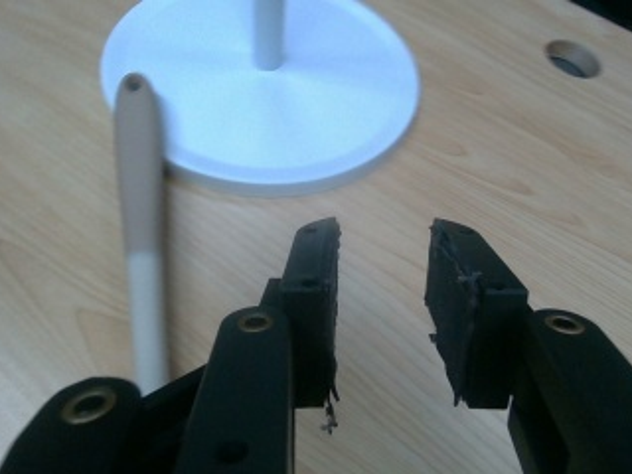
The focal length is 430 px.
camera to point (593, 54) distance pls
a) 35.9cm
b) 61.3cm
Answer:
a
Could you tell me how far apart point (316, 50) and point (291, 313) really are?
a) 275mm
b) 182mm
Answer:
a
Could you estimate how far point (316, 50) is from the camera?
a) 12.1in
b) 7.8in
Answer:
a
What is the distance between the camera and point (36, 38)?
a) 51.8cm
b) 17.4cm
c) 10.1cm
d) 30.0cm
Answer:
d
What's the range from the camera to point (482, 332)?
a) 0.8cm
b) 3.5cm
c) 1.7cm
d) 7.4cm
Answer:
d
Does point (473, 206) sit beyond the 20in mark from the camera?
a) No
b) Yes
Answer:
a
